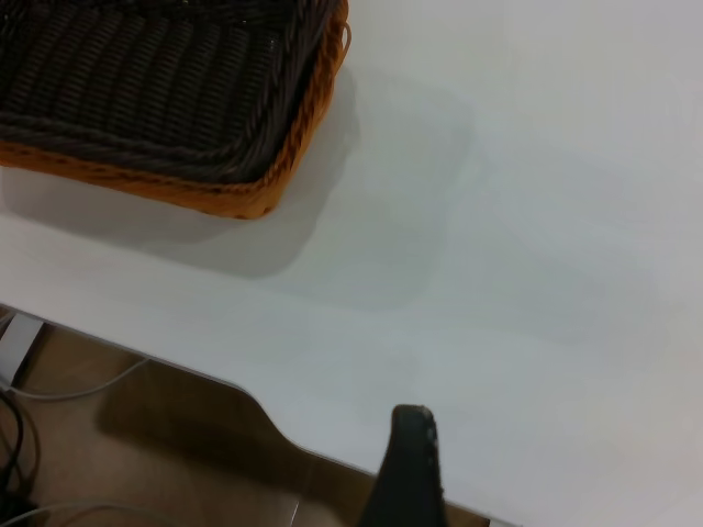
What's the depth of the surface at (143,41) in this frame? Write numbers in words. Twenty-two inches
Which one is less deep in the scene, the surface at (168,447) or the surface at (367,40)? The surface at (367,40)
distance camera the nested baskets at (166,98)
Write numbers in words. Twenty-one inches
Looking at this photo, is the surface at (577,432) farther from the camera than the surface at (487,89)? No
